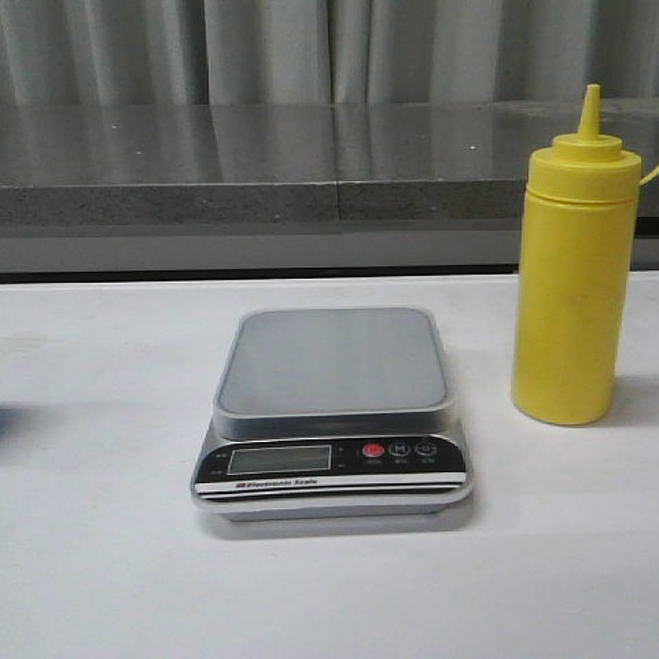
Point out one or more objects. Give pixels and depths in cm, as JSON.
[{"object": "yellow squeeze bottle", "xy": [584, 192], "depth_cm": 36.8}, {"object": "silver electronic kitchen scale", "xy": [334, 433], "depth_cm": 37.8}]
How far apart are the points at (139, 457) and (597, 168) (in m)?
0.309
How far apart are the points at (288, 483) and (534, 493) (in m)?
0.132
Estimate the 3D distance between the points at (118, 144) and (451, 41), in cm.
63.8
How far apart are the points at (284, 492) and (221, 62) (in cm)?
104.0
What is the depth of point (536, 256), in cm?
39.8
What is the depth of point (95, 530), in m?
0.341
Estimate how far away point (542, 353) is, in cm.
41.2
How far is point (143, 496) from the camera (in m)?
0.366
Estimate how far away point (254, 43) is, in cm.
120.4
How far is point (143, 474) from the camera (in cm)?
38.4
